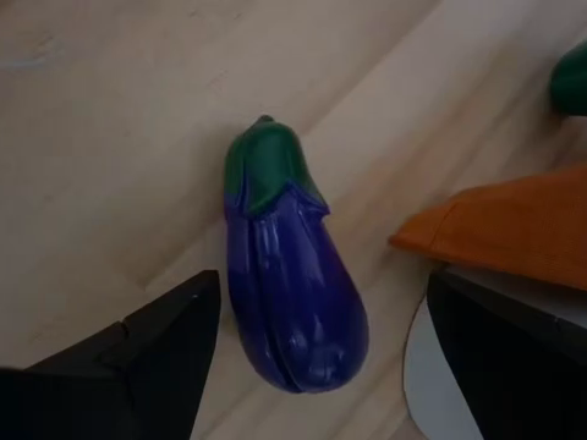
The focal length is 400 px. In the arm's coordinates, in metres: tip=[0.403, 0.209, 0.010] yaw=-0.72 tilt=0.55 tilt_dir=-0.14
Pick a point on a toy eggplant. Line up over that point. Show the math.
Toy eggplant: pixel (290, 280)
Going straight down, the gripper lands at: (326, 292)
Error right in the picture ≈ -0.016 m
Error up in the picture ≈ 0.007 m
Picture right, in the arm's axes = (cos(yaw), sin(yaw)) = (cos(-0.72), sin(-0.72)) = (0.752, -0.659)
Picture up, in the arm's axes = (-sin(yaw), cos(yaw)) = (0.659, 0.752)
Move = error right · picture right + error up · picture up = -0.016 · (0.752, -0.659) + 0.007 · (0.659, 0.752) = (-0.007, 0.016) m
Goal = tip + move = (0.403, 0.209) + (-0.007, 0.016) = (0.396, 0.225) m
Length of the move = √((-0.007)² + 0.016²) = 0.017 m
Lined up to begin with (within 0.02 m)? 0.017 < 0.02, so yes
